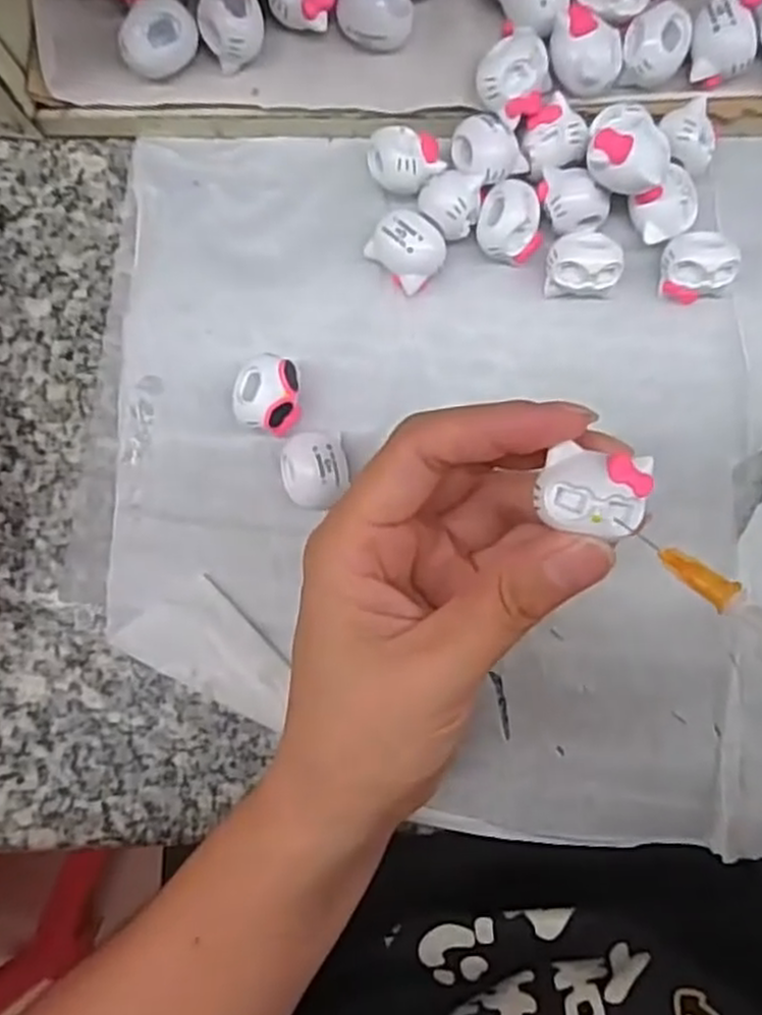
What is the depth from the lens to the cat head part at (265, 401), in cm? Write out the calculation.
Edge pixels: (273, 355), (273, 435)
Physical span across the line of sight ≈ 2.7 cm
Span in pixels = 435 - 355 = 80 px
Focal length ≈ 780 px
Depth = focal length × physical span / span in pixels = 780 × 2.7 / 80 = 26.3 cm
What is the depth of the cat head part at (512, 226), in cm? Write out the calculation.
Edge pixels: (509, 178), (509, 264)
Physical span across the line of sight ≈ 2.9 cm
Span in pixels = 264 - 178 = 86 px
Depth = focal length × physical span / span in pixels = 780 × 2.9 / 86 = 26.3 cm
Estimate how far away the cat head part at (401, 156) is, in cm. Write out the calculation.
Edge pixels: (366, 161), (446, 162)
Physical span across the line of sight ≈ 2.7 cm
Span in pixels = √((446 - 366)² + (162 - 161)²) = 80 px
Depth = focal length × physical span / span in pixels = 780 × 2.7 / 80 = 26.3 cm
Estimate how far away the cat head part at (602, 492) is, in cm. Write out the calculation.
Edge pixels: (536, 480), (646, 504)
Physical span across the line of sight ≈ 2.5 cm
Span in pixels = √((646 - 536)² + (504 - 480)²) = 113 px
Depth = focal length × physical span / span in pixels = 780 × 2.5 / 113 = 17.3 cm
